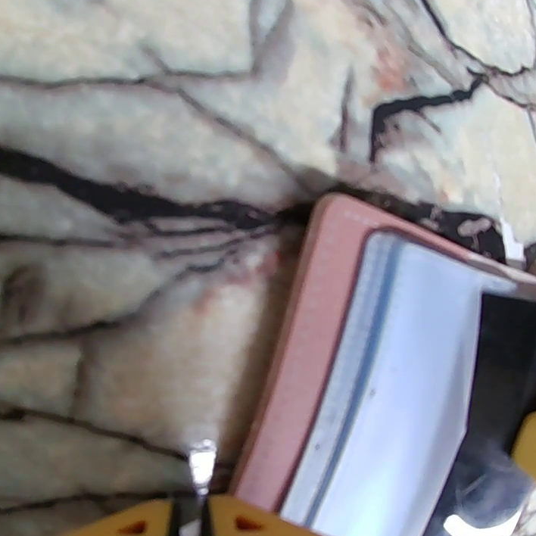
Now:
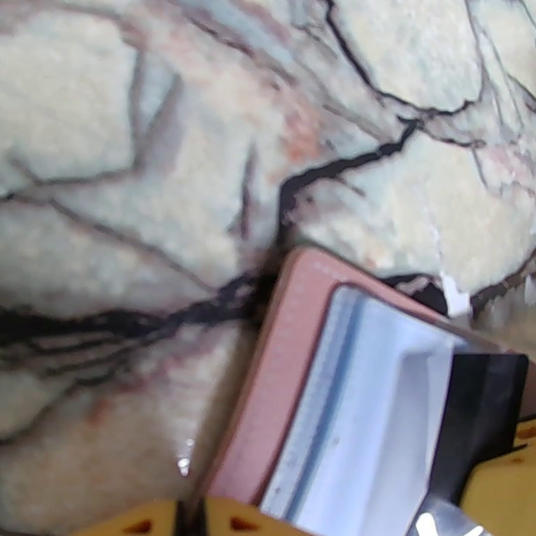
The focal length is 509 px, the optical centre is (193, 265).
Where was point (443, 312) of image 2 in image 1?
[500, 257]
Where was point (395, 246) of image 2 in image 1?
[464, 184]
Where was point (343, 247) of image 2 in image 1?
[422, 176]
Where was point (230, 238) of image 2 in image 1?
[331, 149]
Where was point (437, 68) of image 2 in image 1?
[499, 33]
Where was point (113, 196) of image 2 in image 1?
[234, 94]
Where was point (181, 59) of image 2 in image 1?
out of view
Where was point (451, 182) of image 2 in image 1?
[510, 136]
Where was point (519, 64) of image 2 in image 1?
out of view
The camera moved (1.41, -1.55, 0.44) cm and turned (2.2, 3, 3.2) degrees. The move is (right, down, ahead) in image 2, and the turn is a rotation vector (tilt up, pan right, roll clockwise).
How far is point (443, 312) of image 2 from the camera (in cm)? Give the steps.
Same point in image 1: (500, 257)
Lens distortion: too large to triangulate
Depth by eye ≈ 12.9 cm
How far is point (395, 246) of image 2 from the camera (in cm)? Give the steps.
Same point in image 1: (464, 184)
Lens distortion: too large to triangulate
Depth by eye ≈ 11.6 cm
